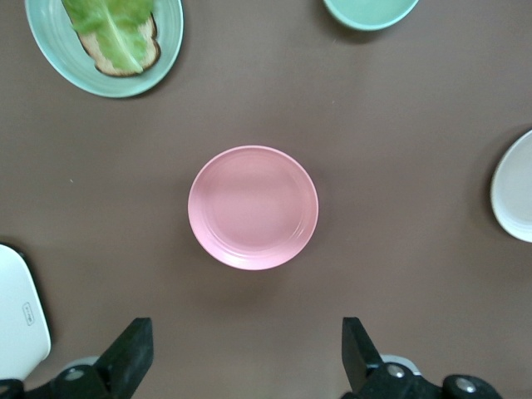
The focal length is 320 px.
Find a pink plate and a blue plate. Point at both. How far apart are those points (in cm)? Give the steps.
Pink plate: pixel (253, 197), depth: about 51.0 cm
Blue plate: pixel (56, 37), depth: about 43.7 cm
Gap across the image: about 34.5 cm
Depth gap = 51.0 - 43.7 = 7.3 cm
Total distance = sqrt(gap across the image^2 + depth gap^2) = sqrt(34.5^2 + 7.3^2) = 35.3 cm
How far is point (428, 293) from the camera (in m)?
0.566
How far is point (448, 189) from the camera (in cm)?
51.4
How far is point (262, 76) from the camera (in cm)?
46.2
